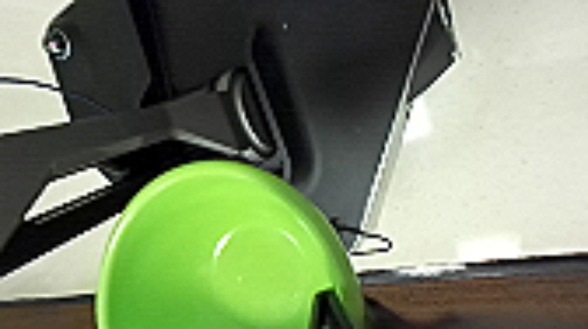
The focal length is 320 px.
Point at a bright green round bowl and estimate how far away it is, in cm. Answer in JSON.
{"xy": [225, 250], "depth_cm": 18.3}
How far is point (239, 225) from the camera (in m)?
0.179
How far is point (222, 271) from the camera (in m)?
0.181
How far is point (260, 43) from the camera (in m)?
0.423
